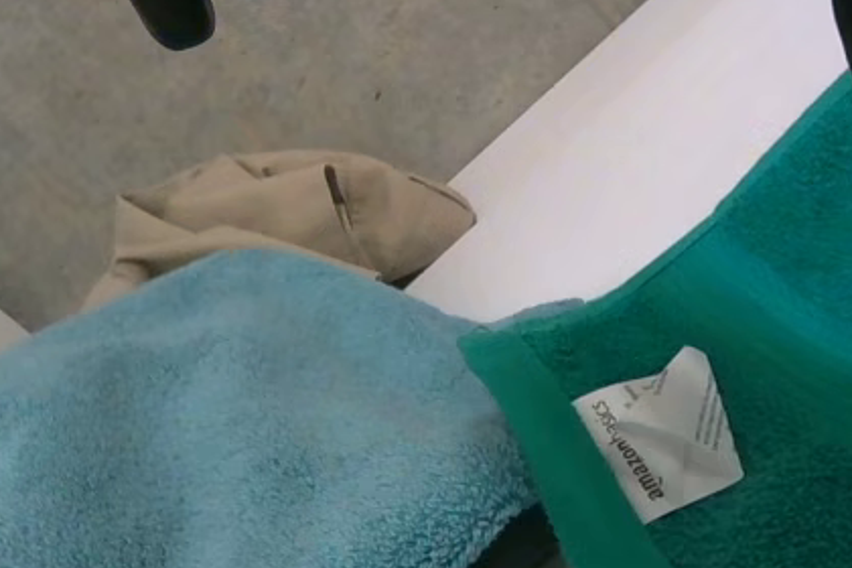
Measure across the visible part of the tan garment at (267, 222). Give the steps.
Physical size: about 23.6 cm
Edges: (114, 236), (467, 204)
Size in the image = sqrt((467 - 114)^2 + (236 - 204)^2) = 354 px
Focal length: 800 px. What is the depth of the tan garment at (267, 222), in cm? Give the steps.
Depth = focal length * physical size / size in the image = 800 * 23.6 / 354 = 53.3 cm
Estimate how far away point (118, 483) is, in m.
0.227
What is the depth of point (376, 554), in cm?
18.6
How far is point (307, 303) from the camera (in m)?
0.391
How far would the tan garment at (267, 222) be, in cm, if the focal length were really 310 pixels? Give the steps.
Depth = focal length * physical size / size in the image = 310 * 23.6 / 354 = 20.7 cm
